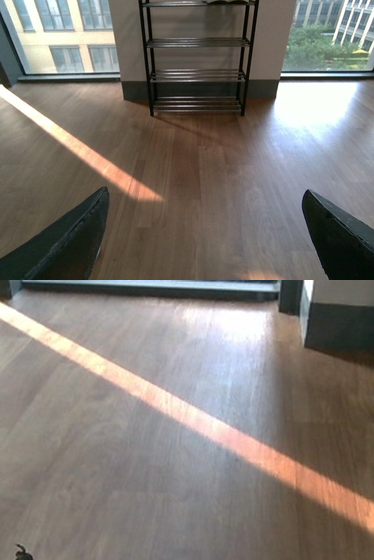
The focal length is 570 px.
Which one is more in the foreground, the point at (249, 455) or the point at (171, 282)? the point at (249, 455)
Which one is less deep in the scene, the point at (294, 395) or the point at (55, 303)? the point at (294, 395)
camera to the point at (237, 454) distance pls 0.991 m
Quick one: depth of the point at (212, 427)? 1.072 m
